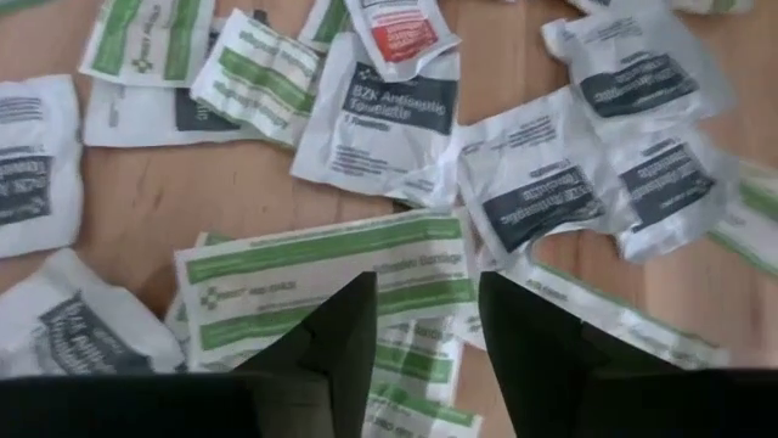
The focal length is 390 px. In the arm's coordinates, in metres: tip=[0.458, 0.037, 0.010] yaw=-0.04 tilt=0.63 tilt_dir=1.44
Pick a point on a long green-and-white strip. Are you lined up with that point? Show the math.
Long green-and-white strip: pixel (325, 279)
Spot straight below the gripper: (428, 289)
Offset right in the image ~ -0.031 m
Offset up in the image ~ 0.003 m
Image right, in the arm's axes = (cos(yaw), sin(yaw)) = (cos(-0.04), sin(-0.04)) = (0.999, -0.040)
Image up, in the arm's axes = (-sin(yaw), cos(yaw)) = (0.040, 0.999)
Move = offset right * image right + offset up * image up = -0.031 * (0.999, -0.040) + 0.003 * (0.040, 0.999) = (-0.031, 0.004) m
Goal = tip + move = (0.458, 0.037) + (-0.031, 0.004) = (0.427, 0.041) m
Length of the move = sqrt((-0.031)**2 + 0.004**2) = 0.031 m
Lined up (within 0.02 m)? 0.031 >= 0.02, so no
